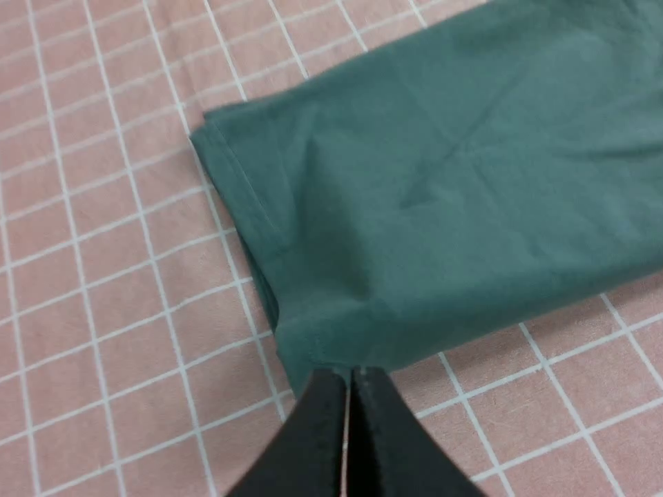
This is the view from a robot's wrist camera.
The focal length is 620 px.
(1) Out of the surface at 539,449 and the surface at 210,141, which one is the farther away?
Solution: the surface at 210,141
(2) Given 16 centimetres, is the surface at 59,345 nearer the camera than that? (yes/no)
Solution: no
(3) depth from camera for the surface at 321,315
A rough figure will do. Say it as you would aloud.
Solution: thirty-five centimetres
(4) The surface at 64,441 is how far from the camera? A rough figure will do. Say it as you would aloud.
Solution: thirty-six centimetres
